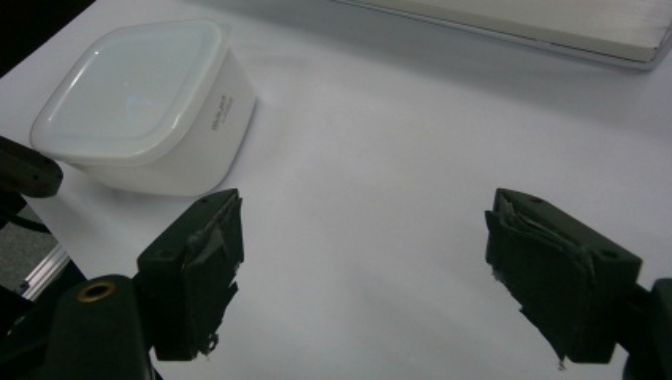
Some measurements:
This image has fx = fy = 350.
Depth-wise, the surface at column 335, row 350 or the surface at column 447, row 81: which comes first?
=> The surface at column 335, row 350.
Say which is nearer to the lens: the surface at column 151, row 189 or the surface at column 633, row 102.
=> The surface at column 633, row 102.
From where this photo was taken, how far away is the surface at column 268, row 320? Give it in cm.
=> 19.0cm.
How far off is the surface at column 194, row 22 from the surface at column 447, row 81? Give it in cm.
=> 17.2cm.
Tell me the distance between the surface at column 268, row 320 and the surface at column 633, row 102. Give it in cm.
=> 23.7cm.
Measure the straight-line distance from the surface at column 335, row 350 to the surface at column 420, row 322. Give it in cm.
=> 4.5cm.
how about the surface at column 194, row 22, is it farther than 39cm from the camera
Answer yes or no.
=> No.
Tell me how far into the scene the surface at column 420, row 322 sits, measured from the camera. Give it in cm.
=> 17.0cm.
